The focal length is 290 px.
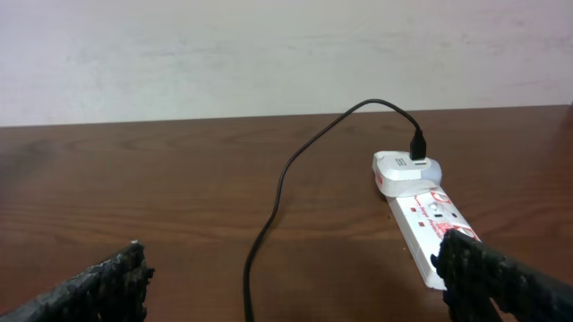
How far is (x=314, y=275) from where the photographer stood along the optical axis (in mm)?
284

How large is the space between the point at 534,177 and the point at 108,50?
74.9 cm

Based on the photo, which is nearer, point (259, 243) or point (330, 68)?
point (259, 243)

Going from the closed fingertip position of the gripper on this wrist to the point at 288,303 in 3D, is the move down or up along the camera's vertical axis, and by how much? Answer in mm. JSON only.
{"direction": "down", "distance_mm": 95}

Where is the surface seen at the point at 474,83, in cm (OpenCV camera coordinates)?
(38.5, -15.4, 58.2)

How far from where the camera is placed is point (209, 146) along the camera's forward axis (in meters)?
0.525

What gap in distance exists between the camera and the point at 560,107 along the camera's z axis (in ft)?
1.927

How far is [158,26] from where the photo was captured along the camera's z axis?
0.539m

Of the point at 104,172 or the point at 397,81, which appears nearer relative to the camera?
the point at 104,172

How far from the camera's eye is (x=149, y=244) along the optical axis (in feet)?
1.083

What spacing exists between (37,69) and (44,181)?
11.13 inches

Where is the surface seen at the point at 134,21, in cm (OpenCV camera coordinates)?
(-27.8, -25.7, 53.7)

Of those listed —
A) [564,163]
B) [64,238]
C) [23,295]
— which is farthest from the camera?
[564,163]

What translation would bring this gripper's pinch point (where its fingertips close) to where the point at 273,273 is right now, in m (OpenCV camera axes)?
(-0.010, 0.079, 0.195)

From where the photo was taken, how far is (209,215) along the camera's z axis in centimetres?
36.8

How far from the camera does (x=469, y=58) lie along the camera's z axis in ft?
1.825

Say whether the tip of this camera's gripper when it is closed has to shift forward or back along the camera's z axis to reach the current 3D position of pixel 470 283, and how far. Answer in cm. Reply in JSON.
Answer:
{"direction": "back", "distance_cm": 1.9}

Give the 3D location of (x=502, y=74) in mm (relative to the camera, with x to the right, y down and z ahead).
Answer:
(435, -169, 571)

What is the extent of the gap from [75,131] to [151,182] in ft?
1.022

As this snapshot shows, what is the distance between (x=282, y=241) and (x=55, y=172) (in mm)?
411

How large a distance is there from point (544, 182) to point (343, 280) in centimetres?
32.5

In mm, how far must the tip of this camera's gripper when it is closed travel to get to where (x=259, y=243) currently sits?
237

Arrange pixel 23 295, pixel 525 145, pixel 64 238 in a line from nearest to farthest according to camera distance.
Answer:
pixel 23 295 → pixel 64 238 → pixel 525 145

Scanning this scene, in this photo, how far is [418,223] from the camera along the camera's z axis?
0.990 feet

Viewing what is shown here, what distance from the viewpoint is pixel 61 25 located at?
1.779ft

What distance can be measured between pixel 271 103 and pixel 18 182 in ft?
1.487

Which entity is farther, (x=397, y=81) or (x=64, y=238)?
(x=397, y=81)
